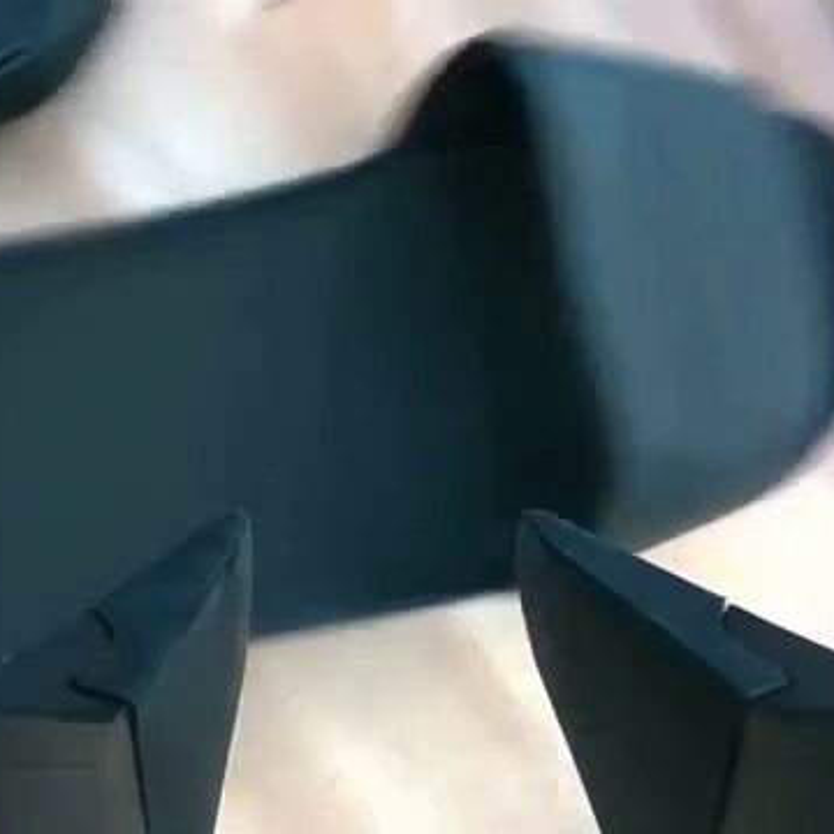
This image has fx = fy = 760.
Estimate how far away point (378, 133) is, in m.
0.19
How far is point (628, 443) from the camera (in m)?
0.13
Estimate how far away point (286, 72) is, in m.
0.18
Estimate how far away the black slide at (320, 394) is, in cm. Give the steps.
Actual size ≈ 9.6 cm
Opposite edges: (262, 193), (383, 609)
Size in pixels = √((383 − 262)² + (609 − 193)²) = 433 px
Distance from the camera = focal length × actual size ÷ size in pixels = 760 × 9.6 ÷ 433 = 16.8 cm
